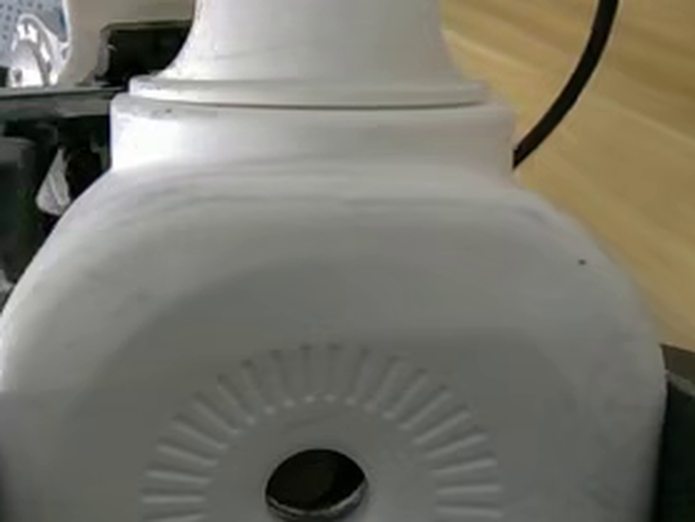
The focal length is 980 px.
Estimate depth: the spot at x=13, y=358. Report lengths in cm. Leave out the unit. 7.3
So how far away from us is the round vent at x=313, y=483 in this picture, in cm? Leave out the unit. 8.5
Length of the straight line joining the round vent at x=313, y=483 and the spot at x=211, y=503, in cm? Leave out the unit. 1.0
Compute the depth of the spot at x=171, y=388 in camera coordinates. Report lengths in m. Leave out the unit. 0.075
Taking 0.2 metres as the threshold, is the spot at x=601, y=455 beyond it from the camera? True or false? False.
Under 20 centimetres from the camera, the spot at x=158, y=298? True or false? True.
